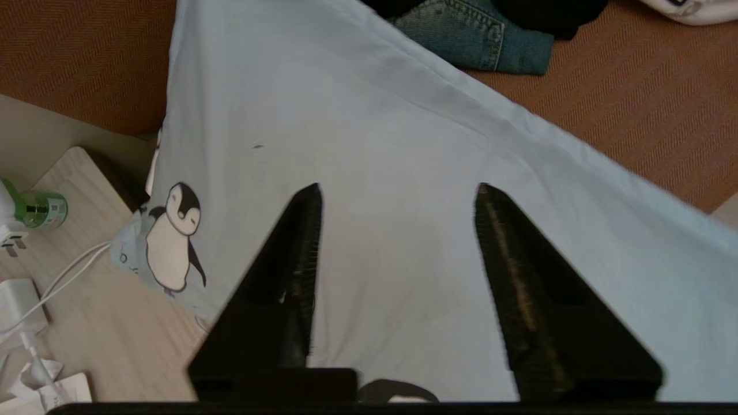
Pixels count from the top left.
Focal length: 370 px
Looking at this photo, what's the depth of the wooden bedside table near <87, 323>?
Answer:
Estimated at 456 millimeters.
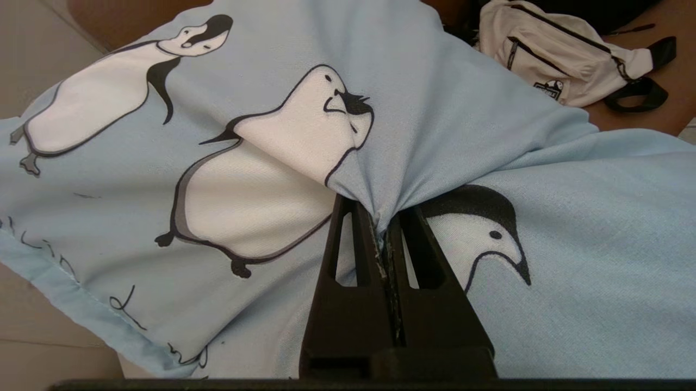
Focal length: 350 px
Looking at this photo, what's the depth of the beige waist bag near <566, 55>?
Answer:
Estimated at 652 millimeters.
